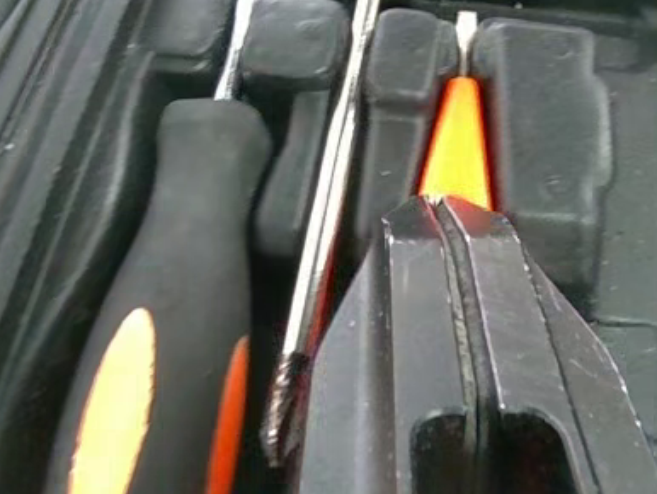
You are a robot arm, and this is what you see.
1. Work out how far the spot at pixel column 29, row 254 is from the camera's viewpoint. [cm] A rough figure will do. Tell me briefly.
Approximately 10 centimetres.
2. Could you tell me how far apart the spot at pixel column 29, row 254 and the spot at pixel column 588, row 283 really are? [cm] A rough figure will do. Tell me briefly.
They're about 8 centimetres apart.
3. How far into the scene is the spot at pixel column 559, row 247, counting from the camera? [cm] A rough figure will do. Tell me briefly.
Depth: 10 centimetres.
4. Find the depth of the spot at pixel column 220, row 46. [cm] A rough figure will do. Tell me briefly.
The depth is 12 centimetres.
